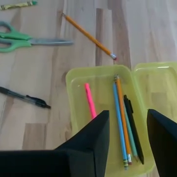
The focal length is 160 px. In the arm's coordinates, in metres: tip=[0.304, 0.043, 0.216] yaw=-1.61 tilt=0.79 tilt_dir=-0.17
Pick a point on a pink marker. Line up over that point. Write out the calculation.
Pink marker: pixel (89, 100)
Spot straight below the gripper: (102, 144)
Offset right in the image ≈ -0.030 m
Offset up in the image ≈ 0.084 m
Image right, in the arm's axes = (cos(yaw), sin(yaw)) = (cos(-1.61), sin(-1.61)) = (-0.039, -0.999)
Image up, in the arm's axes = (-sin(yaw), cos(yaw)) = (0.999, -0.039)
Move = offset right · image right + offset up · image up = -0.030 · (-0.039, -0.999) + 0.084 · (0.999, -0.039) = (0.085, 0.027) m
Target = tip + move = (0.304, 0.043) + (0.085, 0.027) = (0.389, 0.070) m
Distance to move = √(0.085² + 0.027²) = 0.089 m
Lined up already (within 0.02 m)? 0.089 ≥ 0.02, so no
